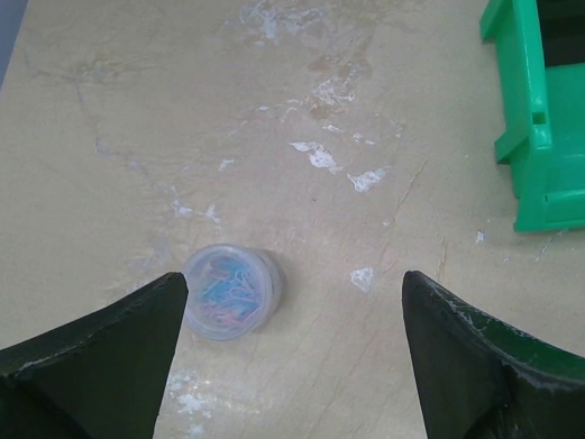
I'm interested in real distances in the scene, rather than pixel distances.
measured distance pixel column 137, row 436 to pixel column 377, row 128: 0.26 m
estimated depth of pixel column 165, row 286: 0.13 m
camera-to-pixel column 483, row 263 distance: 0.29 m
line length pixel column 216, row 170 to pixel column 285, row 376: 0.16 m
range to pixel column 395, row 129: 0.31 m
